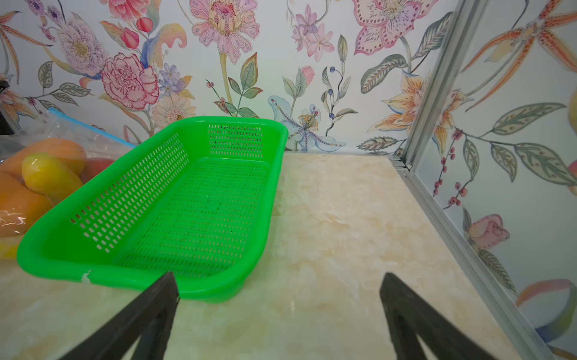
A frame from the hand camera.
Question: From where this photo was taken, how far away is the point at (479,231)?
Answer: It's roughly 377 millimetres from the lens.

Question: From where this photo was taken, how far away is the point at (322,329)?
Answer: It's roughly 237 millimetres from the lens.

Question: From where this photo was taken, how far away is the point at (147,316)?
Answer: It's roughly 76 millimetres from the lens.

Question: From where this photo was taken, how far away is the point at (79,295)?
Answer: It's roughly 261 millimetres from the lens.

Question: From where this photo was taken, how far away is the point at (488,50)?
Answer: It's roughly 376 millimetres from the lens.

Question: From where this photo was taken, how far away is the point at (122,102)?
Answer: It's roughly 551 millimetres from the lens.

